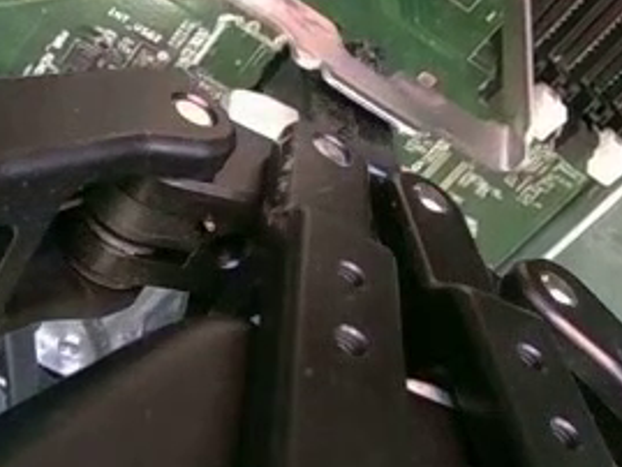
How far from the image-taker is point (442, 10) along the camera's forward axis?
7.71 inches

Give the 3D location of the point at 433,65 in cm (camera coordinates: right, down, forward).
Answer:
(2.7, -3.8, 20.4)

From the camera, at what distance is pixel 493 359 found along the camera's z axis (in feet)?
0.31

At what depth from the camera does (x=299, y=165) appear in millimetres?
121

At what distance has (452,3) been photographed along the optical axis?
19.5 centimetres

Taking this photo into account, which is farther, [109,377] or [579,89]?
[579,89]

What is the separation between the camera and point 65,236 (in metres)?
0.11

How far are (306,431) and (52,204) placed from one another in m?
0.04

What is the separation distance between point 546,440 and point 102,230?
0.06 m

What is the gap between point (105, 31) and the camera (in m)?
0.19

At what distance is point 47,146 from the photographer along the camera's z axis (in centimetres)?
9.1

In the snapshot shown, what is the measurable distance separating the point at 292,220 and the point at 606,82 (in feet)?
0.42

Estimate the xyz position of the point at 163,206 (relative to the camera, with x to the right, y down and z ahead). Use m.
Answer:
(-0.018, -0.003, 0.111)

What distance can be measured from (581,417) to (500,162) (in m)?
0.13

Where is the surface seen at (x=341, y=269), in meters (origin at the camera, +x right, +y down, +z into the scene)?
(0.003, 0.004, 0.096)

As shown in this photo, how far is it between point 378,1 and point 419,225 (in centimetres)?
8.7

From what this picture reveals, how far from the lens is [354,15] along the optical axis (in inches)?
7.69

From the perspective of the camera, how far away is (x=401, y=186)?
130 millimetres

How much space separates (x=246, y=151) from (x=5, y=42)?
9.4cm
